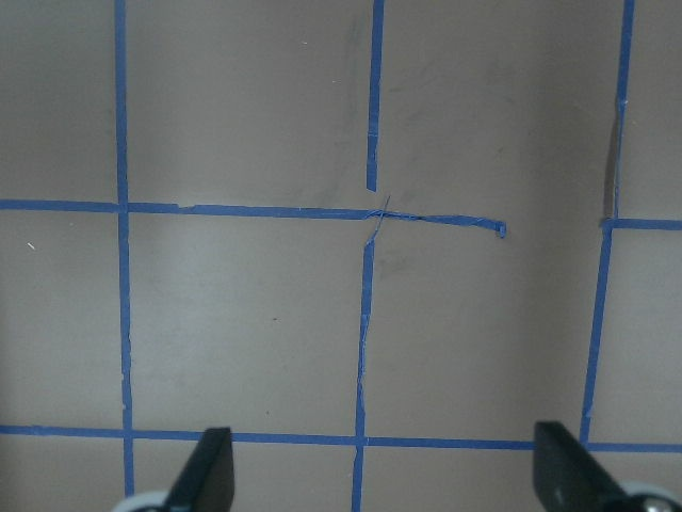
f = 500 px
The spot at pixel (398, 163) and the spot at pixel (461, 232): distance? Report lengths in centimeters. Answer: 9.3 cm
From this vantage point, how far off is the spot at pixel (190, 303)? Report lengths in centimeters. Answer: 50.3 cm
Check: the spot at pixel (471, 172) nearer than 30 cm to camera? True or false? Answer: False
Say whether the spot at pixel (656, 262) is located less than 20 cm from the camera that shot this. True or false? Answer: False
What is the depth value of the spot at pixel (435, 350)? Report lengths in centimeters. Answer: 51.1 cm
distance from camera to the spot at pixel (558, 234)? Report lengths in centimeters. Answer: 49.4 cm
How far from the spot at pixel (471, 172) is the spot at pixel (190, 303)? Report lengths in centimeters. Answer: 31.0 cm
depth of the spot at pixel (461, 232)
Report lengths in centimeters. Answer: 49.3 cm
